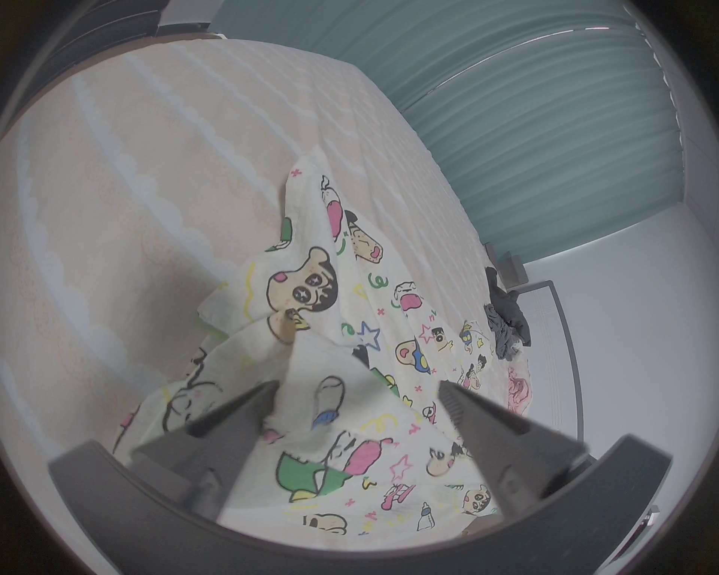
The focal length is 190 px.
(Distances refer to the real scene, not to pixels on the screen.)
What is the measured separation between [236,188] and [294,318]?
11.2cm

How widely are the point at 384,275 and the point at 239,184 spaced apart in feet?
0.519

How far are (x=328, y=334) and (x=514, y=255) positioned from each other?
2.118 m

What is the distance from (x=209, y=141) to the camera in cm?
11.3

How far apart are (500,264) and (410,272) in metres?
1.912

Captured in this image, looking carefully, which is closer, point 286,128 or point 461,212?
point 286,128

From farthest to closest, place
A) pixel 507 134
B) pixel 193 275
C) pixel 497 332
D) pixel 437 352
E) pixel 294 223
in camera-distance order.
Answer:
pixel 507 134, pixel 497 332, pixel 437 352, pixel 294 223, pixel 193 275

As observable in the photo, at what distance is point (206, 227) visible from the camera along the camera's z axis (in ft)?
0.341

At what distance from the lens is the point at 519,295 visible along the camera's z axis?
141.7 centimetres

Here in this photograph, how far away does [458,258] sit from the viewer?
1.762ft

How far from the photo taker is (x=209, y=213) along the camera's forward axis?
10.7 cm

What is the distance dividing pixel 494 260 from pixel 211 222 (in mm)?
1970

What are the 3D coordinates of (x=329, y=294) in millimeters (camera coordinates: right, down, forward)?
(-19, 4, 122)

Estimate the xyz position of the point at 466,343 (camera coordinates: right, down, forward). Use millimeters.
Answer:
(211, 111, 345)

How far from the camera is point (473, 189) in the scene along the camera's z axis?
3.887ft

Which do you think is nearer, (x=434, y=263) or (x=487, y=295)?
(x=434, y=263)

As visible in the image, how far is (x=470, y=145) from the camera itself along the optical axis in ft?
3.143

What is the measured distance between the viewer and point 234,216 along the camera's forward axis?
12.0 centimetres

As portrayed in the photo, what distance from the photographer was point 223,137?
12.3 cm

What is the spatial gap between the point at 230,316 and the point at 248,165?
131 millimetres

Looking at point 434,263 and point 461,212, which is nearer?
point 434,263

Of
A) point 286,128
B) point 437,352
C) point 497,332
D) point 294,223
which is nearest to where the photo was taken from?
point 294,223

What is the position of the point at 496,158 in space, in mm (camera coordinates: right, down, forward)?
(900, -846, 962)
